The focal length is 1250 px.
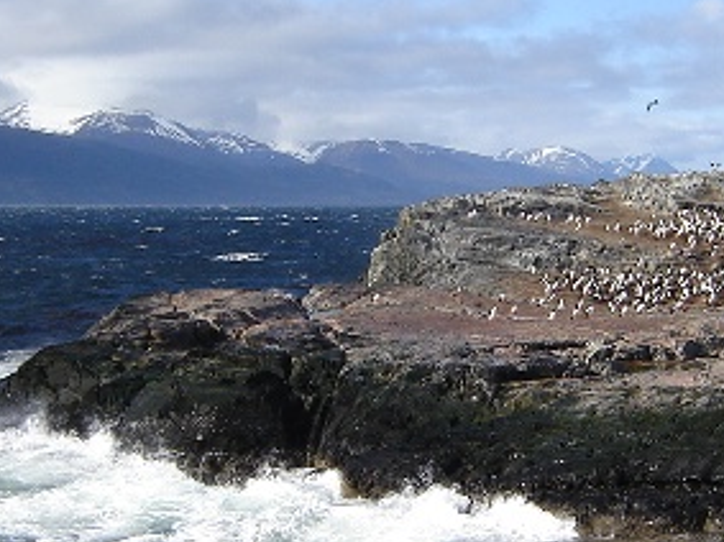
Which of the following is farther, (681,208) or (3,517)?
(681,208)

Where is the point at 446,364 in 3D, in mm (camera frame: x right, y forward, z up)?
(2113, 31084, -2336)

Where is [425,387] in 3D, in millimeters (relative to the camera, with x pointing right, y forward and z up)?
(1581, 30667, -2871)

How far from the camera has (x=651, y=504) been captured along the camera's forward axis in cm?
2528

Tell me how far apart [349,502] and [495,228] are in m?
22.4

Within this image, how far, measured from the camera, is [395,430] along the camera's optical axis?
29699 millimetres

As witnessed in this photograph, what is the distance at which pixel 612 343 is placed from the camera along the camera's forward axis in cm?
3182

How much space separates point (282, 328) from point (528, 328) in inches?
287

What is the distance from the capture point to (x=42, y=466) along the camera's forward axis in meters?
32.6

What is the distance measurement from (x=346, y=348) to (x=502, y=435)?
707 cm

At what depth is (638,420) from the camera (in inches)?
1071

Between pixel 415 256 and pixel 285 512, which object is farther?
pixel 415 256

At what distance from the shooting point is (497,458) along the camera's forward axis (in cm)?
2763

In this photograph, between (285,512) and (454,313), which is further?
(454,313)

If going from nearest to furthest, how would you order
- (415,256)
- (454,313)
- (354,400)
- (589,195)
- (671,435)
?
(671,435), (354,400), (454,313), (415,256), (589,195)

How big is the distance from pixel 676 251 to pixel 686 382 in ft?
62.4

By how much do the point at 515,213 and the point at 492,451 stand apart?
25732mm

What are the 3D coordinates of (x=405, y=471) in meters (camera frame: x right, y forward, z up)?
(1.00, 28.50, -4.60)

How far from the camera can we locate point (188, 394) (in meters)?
32.8

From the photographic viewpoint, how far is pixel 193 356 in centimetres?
3521

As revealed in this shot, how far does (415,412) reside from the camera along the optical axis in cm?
3003

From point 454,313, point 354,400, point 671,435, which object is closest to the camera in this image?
point 671,435

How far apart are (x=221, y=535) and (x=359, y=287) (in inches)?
854
